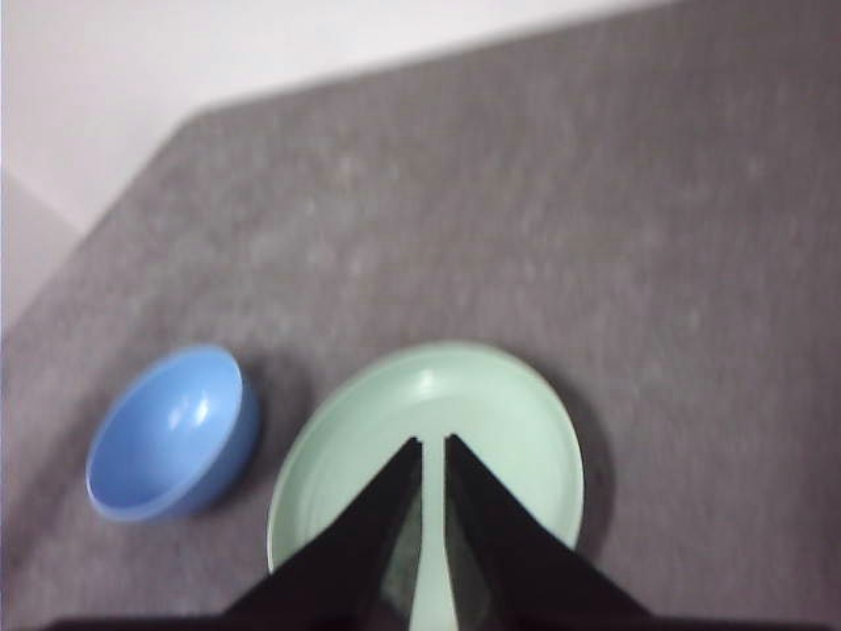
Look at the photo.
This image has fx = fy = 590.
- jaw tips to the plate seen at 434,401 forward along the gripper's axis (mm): 248
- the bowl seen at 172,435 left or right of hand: left
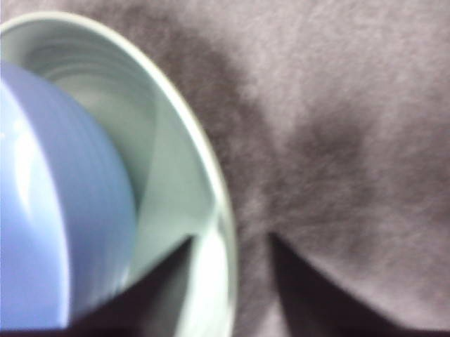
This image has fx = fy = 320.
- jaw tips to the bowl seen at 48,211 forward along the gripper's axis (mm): 21
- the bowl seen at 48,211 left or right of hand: left
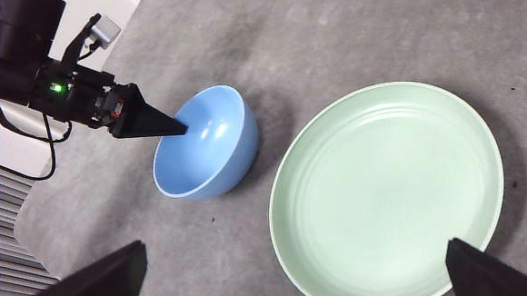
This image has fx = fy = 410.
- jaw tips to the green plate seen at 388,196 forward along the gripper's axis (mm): 201
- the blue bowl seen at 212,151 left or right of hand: left
